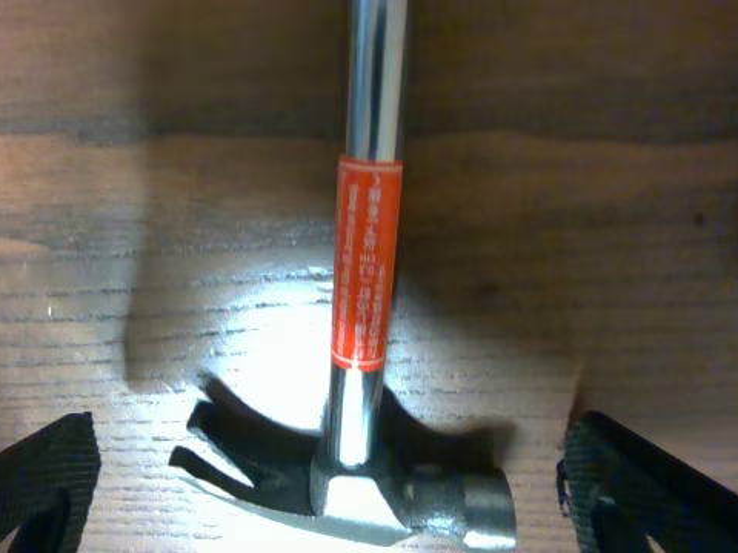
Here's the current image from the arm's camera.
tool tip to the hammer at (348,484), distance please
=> Around 10 millimeters.
